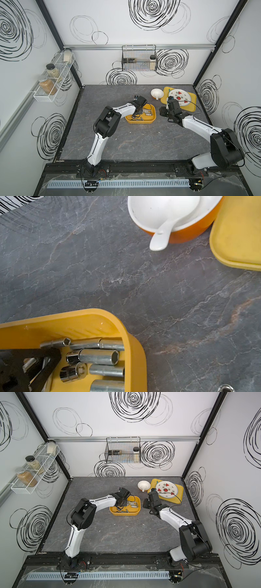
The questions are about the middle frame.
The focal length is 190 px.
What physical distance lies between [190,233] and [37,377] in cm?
23.5

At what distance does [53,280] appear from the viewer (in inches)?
13.70

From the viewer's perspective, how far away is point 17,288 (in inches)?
15.23

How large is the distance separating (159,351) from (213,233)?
5.79 inches

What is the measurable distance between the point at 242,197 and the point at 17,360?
1.004ft

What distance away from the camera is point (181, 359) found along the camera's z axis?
0.638ft

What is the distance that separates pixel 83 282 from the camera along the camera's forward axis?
1.027ft

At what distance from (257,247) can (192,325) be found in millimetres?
111

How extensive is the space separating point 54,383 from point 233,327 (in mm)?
240

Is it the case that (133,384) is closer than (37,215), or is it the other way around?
(133,384)

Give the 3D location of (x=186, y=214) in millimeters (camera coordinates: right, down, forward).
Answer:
(72, -92, 238)

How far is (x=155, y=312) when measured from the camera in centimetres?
23.3

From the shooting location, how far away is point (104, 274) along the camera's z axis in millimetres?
298

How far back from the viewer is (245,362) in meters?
0.161

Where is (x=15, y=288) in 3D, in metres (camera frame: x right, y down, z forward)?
(-0.206, -0.005, 0.391)

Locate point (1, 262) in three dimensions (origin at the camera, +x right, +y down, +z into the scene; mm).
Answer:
(-255, -55, 447)

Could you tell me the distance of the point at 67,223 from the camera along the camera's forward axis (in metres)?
0.390

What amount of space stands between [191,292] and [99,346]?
131 millimetres

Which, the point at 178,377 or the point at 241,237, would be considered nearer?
the point at 178,377

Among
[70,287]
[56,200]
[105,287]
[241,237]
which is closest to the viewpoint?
[241,237]

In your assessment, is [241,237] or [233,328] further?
[241,237]

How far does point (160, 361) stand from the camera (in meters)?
0.205

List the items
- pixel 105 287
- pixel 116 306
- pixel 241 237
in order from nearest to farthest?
1. pixel 241 237
2. pixel 116 306
3. pixel 105 287
